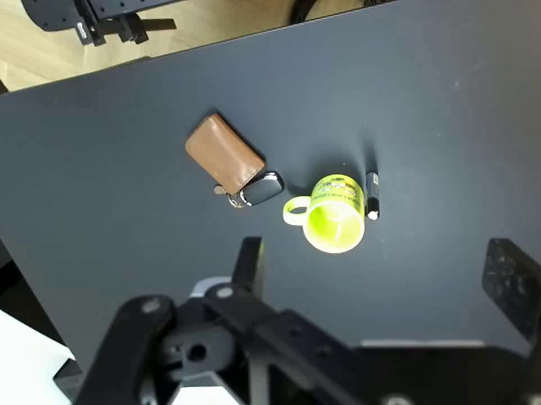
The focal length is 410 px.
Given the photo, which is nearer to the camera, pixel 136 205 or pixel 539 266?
pixel 539 266

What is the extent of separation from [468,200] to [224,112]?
1.316 feet

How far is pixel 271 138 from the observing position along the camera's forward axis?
0.640 metres

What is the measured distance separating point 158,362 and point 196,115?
0.581 metres

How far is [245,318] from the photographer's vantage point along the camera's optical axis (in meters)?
0.104

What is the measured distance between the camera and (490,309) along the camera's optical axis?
0.709m

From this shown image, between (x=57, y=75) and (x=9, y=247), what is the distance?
914 mm

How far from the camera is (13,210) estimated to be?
812 mm

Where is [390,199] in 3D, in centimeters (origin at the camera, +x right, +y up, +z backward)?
(19.3, 0.4, -64.9)

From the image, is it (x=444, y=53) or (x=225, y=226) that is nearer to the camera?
(x=444, y=53)

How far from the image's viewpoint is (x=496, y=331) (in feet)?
2.389

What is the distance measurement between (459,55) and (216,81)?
34.0 centimetres

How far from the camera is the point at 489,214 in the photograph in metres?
0.627

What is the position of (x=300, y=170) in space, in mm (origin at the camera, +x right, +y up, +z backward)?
(49, 52, -656)

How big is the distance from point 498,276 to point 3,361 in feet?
5.022

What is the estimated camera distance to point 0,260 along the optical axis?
4.202 ft

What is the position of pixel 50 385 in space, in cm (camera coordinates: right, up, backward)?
(-73.3, -61.5, -143.9)

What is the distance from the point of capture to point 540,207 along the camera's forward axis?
23.87 inches

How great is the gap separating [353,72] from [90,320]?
0.749 m

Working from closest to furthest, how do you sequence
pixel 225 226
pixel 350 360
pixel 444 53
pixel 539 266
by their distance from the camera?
1. pixel 350 360
2. pixel 539 266
3. pixel 444 53
4. pixel 225 226

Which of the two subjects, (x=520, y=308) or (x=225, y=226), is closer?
(x=520, y=308)

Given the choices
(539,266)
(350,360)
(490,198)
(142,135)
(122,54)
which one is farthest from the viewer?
(122,54)

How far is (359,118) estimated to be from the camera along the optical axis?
59.9 cm
